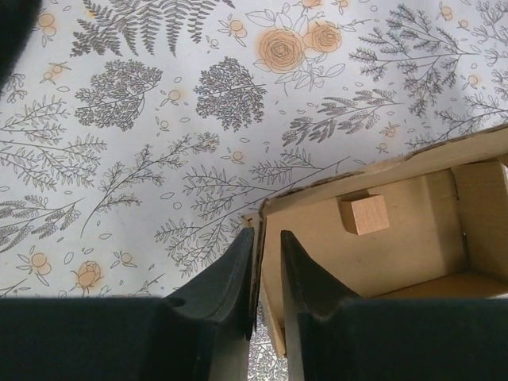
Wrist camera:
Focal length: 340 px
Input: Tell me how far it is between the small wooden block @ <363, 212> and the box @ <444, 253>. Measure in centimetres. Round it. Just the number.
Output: 9
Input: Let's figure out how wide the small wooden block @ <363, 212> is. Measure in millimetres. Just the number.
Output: 33
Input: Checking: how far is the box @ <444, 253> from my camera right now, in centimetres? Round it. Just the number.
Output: 28
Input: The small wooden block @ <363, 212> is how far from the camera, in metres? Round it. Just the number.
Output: 0.25
